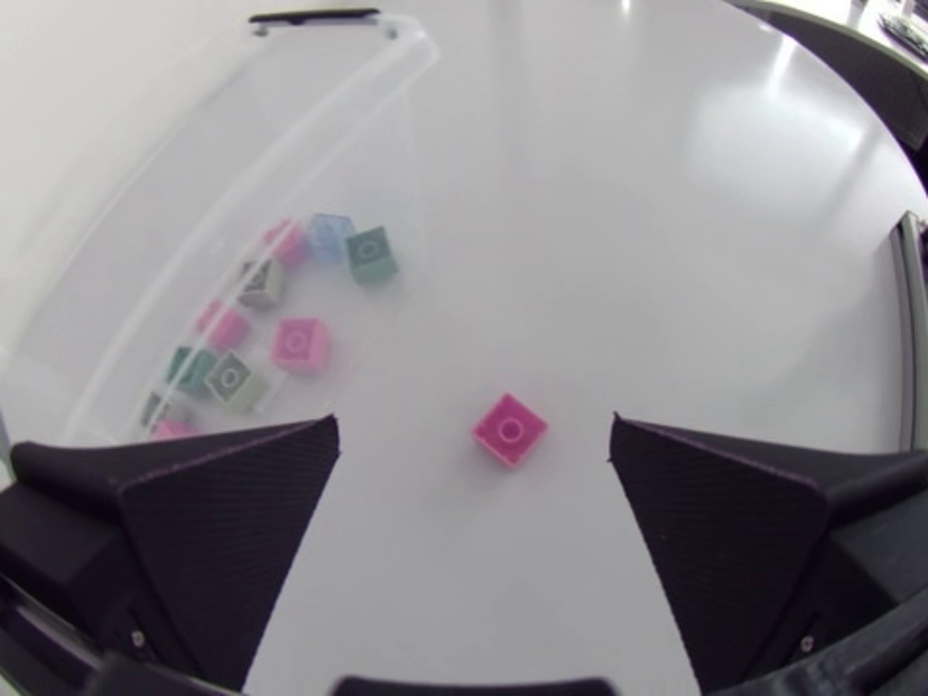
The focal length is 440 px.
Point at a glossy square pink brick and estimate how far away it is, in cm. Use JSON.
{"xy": [511, 428], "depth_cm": 24.0}
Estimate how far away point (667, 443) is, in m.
0.08
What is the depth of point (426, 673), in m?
0.19
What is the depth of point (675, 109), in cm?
38.8
